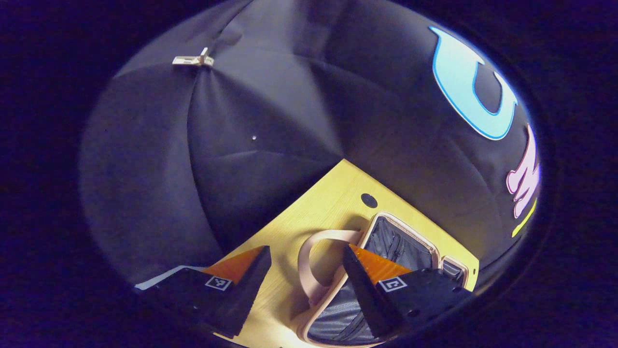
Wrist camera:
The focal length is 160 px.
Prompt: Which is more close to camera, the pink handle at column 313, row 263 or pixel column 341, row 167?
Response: pink handle at column 313, row 263

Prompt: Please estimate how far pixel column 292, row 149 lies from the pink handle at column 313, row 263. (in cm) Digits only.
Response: 38.4

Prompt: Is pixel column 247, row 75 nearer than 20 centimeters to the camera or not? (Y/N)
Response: N

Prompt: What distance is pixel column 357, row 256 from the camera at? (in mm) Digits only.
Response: 115

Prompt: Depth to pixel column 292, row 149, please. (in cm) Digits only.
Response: 49.1

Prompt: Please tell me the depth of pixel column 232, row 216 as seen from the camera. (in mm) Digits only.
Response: 488

